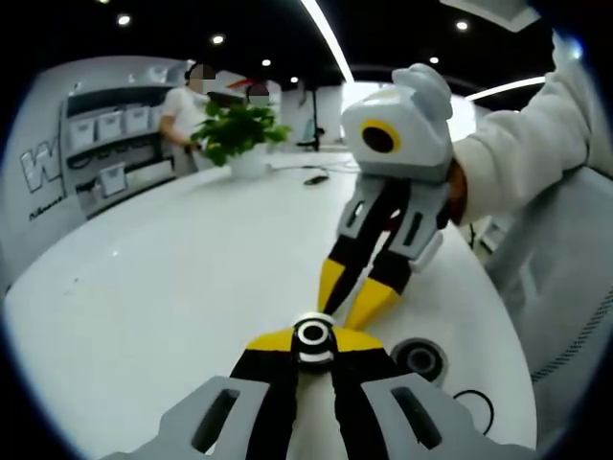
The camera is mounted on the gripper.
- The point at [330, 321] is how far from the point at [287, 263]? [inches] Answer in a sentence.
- In the real scene, the point at [287, 263] and the point at [330, 321] are separated by 4 inches, point to point.
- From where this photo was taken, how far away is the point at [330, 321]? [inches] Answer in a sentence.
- Relative to the camera, the point at [330, 321] sits at a depth of 5 inches.
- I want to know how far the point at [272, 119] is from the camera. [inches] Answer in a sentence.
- The camera sees the point at [272, 119] at a depth of 24 inches.
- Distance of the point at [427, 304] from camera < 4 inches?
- No
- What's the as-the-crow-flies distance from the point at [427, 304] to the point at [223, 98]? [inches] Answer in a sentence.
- The vector from the point at [427, 304] to the point at [223, 98] has a length of 134 inches.
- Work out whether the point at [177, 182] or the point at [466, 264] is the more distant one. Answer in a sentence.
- Comparing the point at [177, 182] with the point at [466, 264], the object at greater depth is the point at [177, 182].
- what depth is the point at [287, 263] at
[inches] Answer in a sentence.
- From where the picture was taken, the point at [287, 263] is about 9 inches away.
